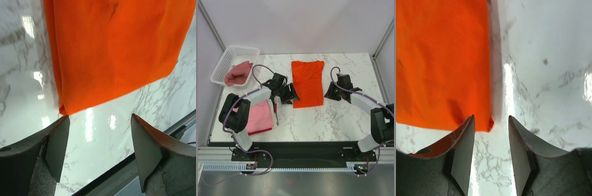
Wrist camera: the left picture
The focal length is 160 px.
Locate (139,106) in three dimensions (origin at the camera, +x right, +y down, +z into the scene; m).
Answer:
(0.077, 0.016, 0.299)

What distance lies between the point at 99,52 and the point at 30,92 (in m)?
0.077

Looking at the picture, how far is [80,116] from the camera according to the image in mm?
215

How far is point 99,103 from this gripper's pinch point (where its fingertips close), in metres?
0.044

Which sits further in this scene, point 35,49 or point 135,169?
point 135,169

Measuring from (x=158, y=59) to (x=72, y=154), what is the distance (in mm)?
183

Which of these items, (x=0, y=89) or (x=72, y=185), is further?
(x=72, y=185)

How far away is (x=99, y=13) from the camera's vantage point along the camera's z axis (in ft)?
0.450

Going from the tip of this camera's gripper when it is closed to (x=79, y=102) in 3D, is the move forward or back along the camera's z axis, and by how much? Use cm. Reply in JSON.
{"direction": "forward", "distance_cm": 2.2}

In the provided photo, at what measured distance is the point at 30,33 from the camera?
0.428 ft

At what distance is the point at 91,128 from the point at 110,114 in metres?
0.037

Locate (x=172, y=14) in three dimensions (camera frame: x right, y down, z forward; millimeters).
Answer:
(87, -98, 183)

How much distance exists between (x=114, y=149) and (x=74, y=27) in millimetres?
259

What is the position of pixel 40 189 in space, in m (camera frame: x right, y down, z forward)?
(-0.029, 0.046, 0.080)

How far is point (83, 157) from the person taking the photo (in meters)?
0.267

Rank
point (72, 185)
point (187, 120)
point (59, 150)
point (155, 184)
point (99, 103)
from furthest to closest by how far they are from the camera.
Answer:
point (187, 120)
point (72, 185)
point (99, 103)
point (59, 150)
point (155, 184)

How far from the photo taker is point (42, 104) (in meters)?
0.170

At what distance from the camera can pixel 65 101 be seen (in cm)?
16.1

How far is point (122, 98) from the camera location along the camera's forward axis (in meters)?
0.254

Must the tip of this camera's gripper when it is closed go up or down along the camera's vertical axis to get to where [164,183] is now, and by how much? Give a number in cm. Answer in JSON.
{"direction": "down", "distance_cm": 1.9}

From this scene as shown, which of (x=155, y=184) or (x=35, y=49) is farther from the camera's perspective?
(x=35, y=49)

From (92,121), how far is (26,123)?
95 mm

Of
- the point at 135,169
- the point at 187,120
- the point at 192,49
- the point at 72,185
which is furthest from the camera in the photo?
the point at 187,120

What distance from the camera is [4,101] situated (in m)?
0.144

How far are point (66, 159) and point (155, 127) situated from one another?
253mm

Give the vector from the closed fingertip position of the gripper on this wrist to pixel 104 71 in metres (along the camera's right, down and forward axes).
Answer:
(0.006, -0.048, 0.024)

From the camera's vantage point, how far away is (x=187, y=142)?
77.9cm
